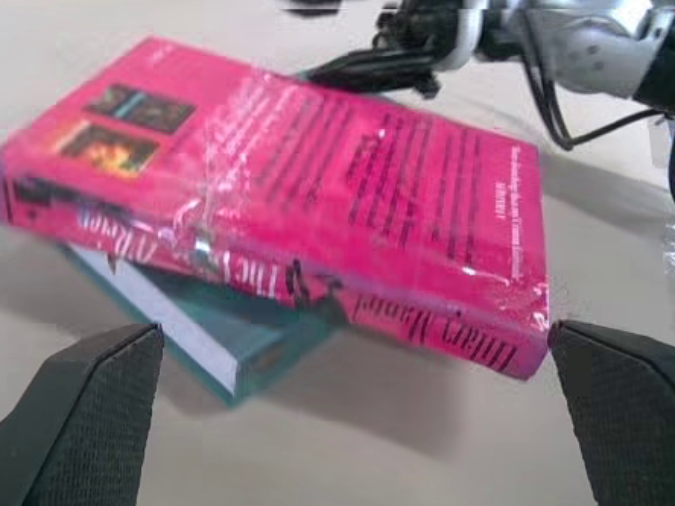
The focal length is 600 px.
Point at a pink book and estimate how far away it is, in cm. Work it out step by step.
Position in the image: (385, 216)
Edges: (41, 116), (544, 266)
Span in pixels = sqrt((544 - 41)^2 + (266 - 116)^2) = 525 px
Physical span: about 22.7 cm
Depth = focal length * physical span / span in pixels = 600 * 22.7 / 525 = 25.9 cm
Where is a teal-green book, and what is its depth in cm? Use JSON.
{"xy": [240, 341], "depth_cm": 23.8}
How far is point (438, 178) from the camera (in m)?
0.290
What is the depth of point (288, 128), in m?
0.299
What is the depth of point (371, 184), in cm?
27.7
